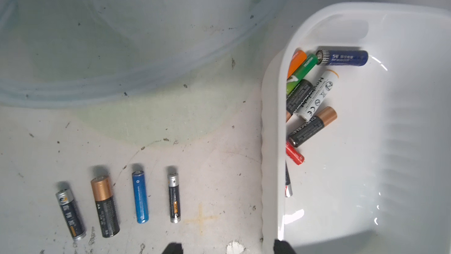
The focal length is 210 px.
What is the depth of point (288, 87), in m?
0.188
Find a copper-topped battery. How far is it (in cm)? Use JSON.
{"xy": [100, 183], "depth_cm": 17.0}
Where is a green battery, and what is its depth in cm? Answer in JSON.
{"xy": [310, 61], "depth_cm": 18.6}
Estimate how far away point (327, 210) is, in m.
0.221
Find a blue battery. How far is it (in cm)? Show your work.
Position in the image: (140, 200)
Opposite edges: (137, 171), (143, 223)
Apparent span = sqrt((143 - 137)^2 + (223 - 171)^2) = 52 px
Physical span: about 4.5 cm
Distance from the camera = focal length * physical span / apparent span = 210 * 4.5 / 52 = 18.2 cm
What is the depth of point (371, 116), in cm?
21.5
